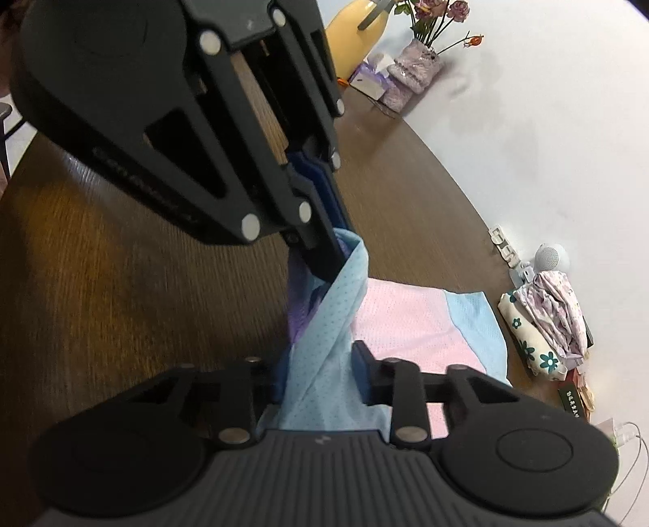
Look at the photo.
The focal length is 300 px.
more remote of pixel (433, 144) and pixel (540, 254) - Pixel (433, 144).
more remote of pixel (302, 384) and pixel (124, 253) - Pixel (124, 253).
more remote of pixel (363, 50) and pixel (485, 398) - Pixel (363, 50).
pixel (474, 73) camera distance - 26 inches.
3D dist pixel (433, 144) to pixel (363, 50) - 13 inches.
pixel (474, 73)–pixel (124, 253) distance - 37 inches.
